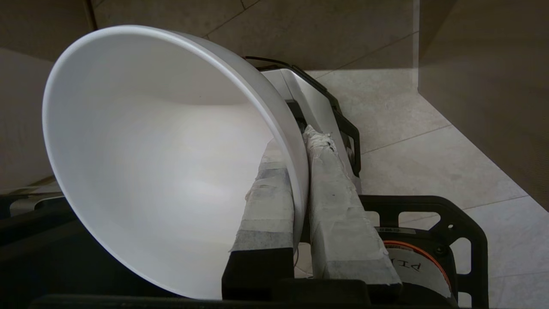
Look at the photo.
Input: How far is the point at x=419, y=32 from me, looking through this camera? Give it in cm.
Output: 87.6 centimetres
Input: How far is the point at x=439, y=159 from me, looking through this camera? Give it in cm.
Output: 101.7 centimetres
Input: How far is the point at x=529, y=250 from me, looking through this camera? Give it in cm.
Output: 104.4 centimetres
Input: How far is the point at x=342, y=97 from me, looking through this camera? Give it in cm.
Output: 102.9 centimetres
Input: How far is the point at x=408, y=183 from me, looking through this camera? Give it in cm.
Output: 108.0 centimetres
